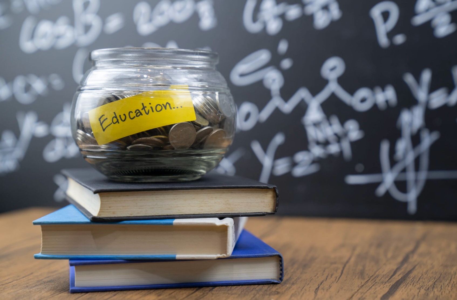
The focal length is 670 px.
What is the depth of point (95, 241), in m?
0.48
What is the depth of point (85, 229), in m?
0.48
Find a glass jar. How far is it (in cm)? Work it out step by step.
Position in the image: (153, 113)
Edges: (72, 112), (235, 115)
Size in pixels = √((235 − 72)² + (115 − 112)²) = 163 px
Actual size ≈ 12.3 cm
Distance = focal length × actual size ÷ size in pixels = 670 × 12.3 ÷ 163 = 50.6 cm
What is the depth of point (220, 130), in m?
0.51
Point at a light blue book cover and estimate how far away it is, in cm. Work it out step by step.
Position in the image: (81, 219)
Edges: (33, 222), (238, 235)
Size in pixels = √((238 − 33)² + (235 − 222)²) = 205 px
Actual size ≈ 14.8 cm
Distance = focal length × actual size ÷ size in pixels = 670 × 14.8 ÷ 205 = 48.4 cm
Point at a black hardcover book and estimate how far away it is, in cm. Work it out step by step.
Position in the image: (167, 197)
Edges: (67, 195), (277, 199)
Size in pixels = √((277 − 67)² + (199 − 195)²) = 210 px
Actual size ≈ 15.6 cm
Distance = focal length × actual size ÷ size in pixels = 670 × 15.6 ÷ 210 = 49.8 cm
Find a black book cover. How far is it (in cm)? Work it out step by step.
Position in the image: (200, 184)
Edges: (67, 197), (277, 193)
Size in pixels = √((277 − 67)² + (197 − 193)²) = 210 px
Actual size ≈ 15.9 cm
Distance = focal length × actual size ÷ size in pixels = 670 × 15.9 ÷ 210 = 50.7 cm
